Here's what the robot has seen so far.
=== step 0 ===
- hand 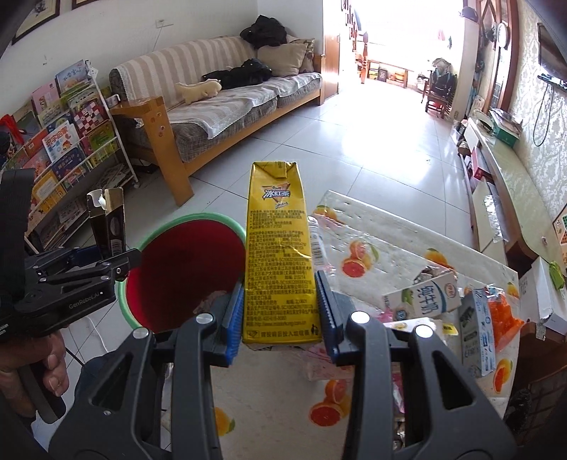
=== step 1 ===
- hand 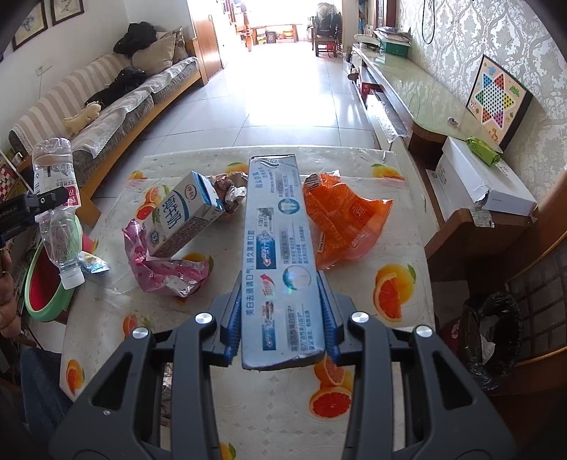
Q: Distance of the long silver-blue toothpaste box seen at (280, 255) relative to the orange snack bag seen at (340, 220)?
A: 14.8 centimetres
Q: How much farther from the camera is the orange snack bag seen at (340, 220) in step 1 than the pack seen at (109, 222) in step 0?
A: 8.7 centimetres
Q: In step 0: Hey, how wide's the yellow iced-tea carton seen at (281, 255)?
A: 3.5 centimetres
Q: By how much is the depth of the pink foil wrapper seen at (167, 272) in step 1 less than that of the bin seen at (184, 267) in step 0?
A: 21.2 centimetres
